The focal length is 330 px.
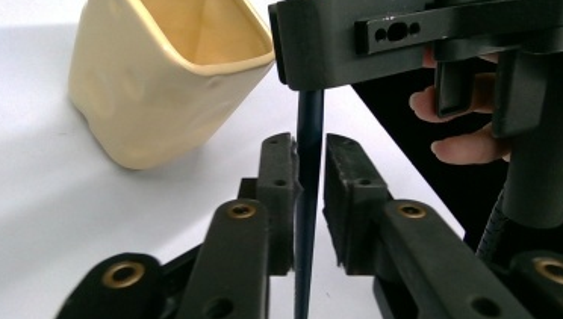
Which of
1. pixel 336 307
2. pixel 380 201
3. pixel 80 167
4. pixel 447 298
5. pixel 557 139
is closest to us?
pixel 447 298

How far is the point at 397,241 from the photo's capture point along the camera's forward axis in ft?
0.210

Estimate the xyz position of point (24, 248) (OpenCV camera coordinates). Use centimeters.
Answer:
(-13.6, 4.7, 17.4)

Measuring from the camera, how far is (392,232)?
0.218 feet

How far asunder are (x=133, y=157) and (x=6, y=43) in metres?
0.118

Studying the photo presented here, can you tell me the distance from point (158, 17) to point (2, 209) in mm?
147

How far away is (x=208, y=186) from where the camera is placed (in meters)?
0.259

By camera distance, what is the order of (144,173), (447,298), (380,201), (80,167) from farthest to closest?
1. (144,173)
2. (80,167)
3. (380,201)
4. (447,298)

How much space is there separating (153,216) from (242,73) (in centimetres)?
11.7

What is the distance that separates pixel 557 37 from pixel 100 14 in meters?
0.185

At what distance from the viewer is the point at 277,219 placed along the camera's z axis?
0.255ft

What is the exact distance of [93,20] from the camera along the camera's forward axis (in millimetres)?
168

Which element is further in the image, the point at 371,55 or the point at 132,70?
the point at 132,70

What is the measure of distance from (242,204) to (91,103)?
0.561 feet

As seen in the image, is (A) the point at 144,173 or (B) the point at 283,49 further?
(A) the point at 144,173

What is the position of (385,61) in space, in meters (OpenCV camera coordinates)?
(0.030, -0.029, 0.095)

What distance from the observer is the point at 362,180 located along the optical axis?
81 millimetres

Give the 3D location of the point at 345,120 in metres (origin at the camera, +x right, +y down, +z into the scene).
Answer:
(0.085, -0.052, 0.432)

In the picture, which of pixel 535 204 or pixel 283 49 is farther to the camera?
pixel 535 204

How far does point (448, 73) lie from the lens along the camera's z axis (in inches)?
6.30

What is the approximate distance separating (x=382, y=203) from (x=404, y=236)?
0.64 inches

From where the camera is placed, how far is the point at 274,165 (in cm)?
8.9

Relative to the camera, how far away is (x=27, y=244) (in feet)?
0.578
